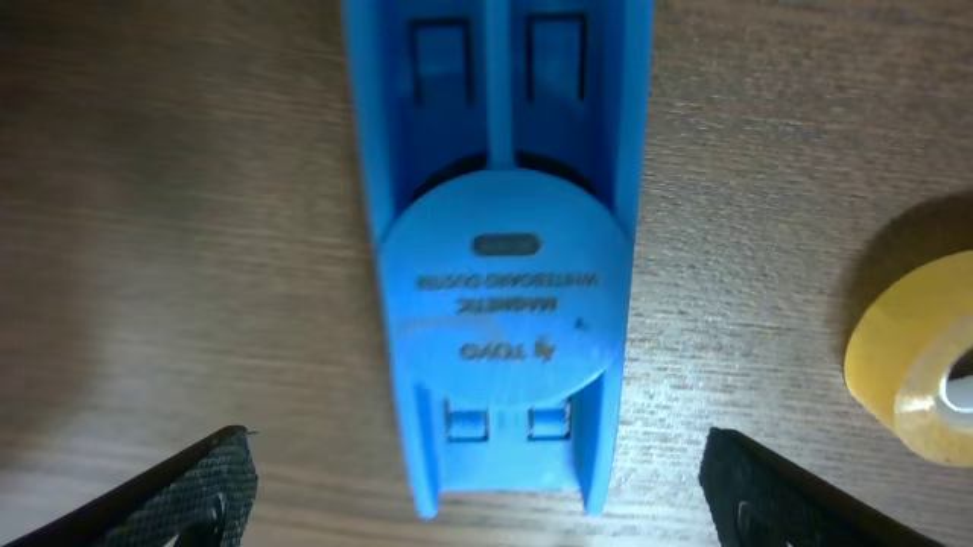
**Question:** how far ahead of the gripper tips is the yellow tape roll along its axis
Reply in plain English.
**Answer:** Estimated 25 millimeters.

**Question:** how much to move the arm left or right and up or down so it lines up with the yellow tape roll
Reply in plain English.
**Answer:** 103 millimeters to the right and 5 millimeters up, roughly.

